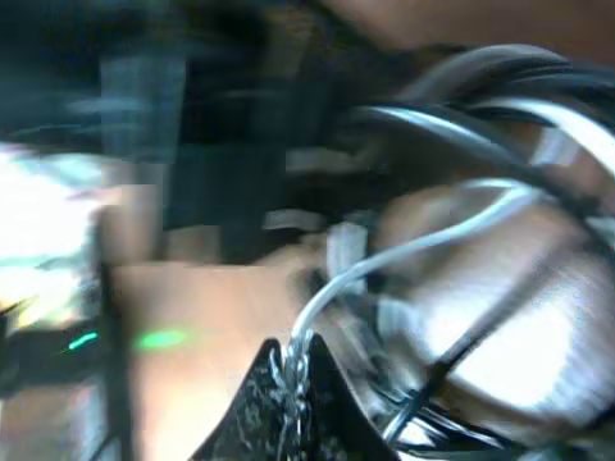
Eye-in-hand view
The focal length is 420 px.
Question: Which sits in front relative to the camera, the point at (x=473, y=286) or the point at (x=297, y=138)?
Answer: the point at (x=297, y=138)

Question: Which sits in front relative to the camera, the point at (x=206, y=372) or the point at (x=118, y=288)?
Answer: the point at (x=206, y=372)

Question: Which sits in front relative to the camera, the point at (x=45, y=396) or the point at (x=233, y=144)?
Answer: the point at (x=233, y=144)

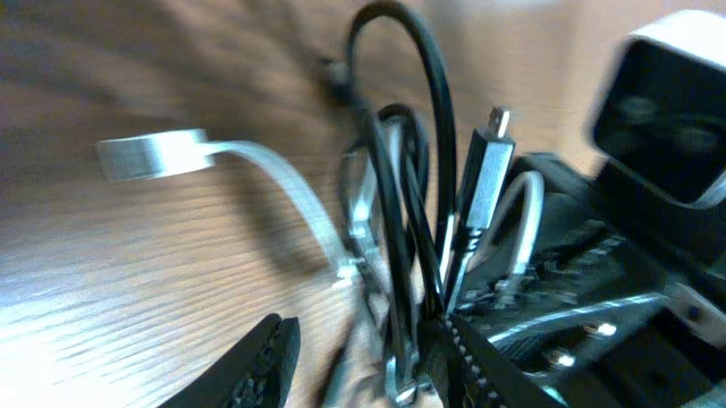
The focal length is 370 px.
Question: Which sits in front relative to the camera, the point at (x=252, y=364) or the point at (x=439, y=238)?
Answer: the point at (x=252, y=364)

Question: Which sits in front relative to the camera, the point at (x=50, y=27) or the point at (x=242, y=322)?
Answer: the point at (x=50, y=27)

Question: Which sits in front relative to the camera, the point at (x=251, y=326) or the point at (x=248, y=351)?
Answer: the point at (x=248, y=351)

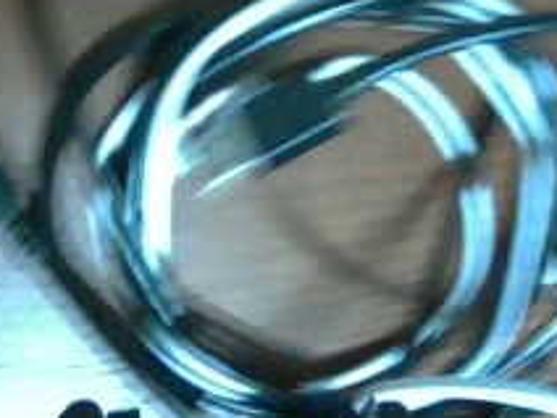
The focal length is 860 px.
Question: Which sits in front relative to the camera, the point at (x=187, y=30) or the point at (x=424, y=253)?
Answer: the point at (x=187, y=30)

Question: Which sits in front relative to the camera, the point at (x=532, y=343) or the point at (x=455, y=24)?
Answer: the point at (x=455, y=24)

